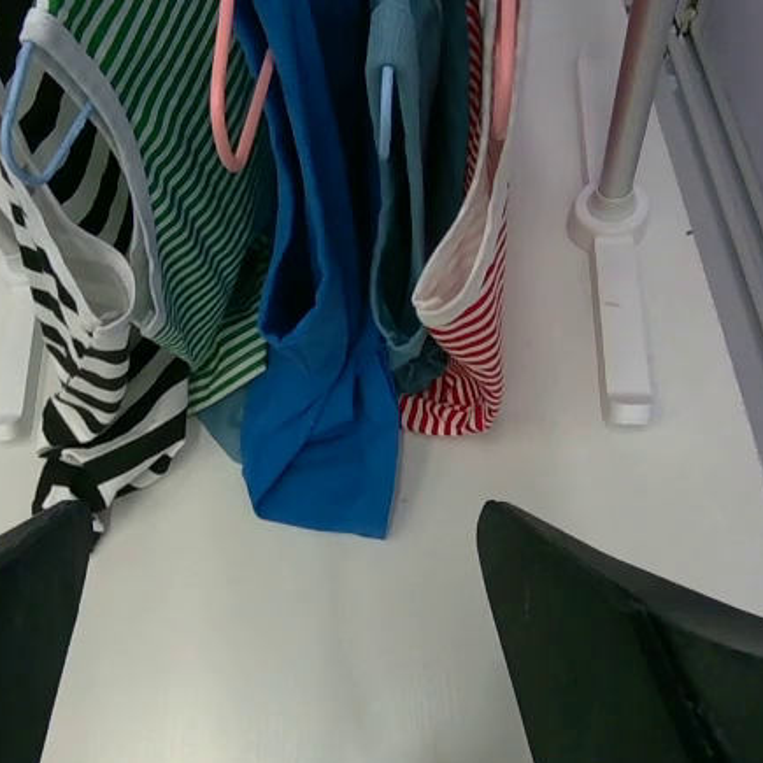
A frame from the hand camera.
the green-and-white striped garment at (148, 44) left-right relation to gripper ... left
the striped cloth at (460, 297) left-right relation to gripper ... right
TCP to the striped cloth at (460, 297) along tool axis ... 6.6 inches
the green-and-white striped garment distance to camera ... 12.2 inches
